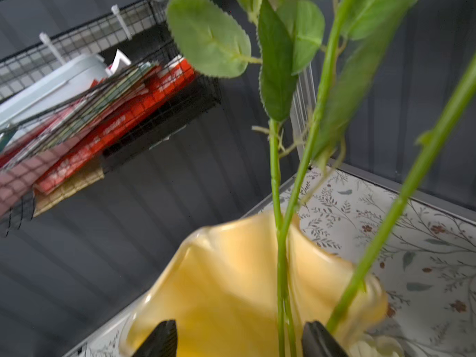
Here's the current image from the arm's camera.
Aligning the TCP with the yellow vase requires a shift to the left.
Along the tool axis, the yellow vase sits beyond the tool tip by 6.5 centimetres.
